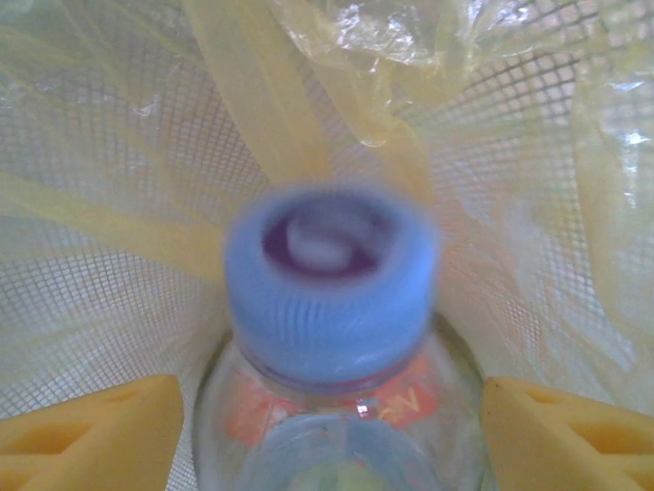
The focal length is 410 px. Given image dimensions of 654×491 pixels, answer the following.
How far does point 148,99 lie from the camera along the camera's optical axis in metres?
0.116

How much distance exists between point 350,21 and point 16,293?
0.477ft

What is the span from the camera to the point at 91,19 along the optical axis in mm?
90

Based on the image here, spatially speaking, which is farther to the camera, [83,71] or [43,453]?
[83,71]

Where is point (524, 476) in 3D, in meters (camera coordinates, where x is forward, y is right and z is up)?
(0.075, 0.036, -0.043)

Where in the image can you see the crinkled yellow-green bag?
(306,99)

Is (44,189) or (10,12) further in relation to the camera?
(44,189)

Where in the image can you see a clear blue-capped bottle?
(327,296)

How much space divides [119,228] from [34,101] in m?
0.058

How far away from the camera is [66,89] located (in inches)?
4.13

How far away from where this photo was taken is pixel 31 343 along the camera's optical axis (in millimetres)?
153

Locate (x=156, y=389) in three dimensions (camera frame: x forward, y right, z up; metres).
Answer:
(0.082, -0.034, -0.029)

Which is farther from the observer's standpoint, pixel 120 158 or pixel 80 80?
pixel 120 158

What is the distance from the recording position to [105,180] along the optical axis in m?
0.138

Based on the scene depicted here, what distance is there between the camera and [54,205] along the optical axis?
134 millimetres

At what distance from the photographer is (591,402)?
7.7cm

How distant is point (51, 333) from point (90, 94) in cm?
10.0

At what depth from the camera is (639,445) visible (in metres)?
0.067

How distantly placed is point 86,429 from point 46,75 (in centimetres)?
8.4
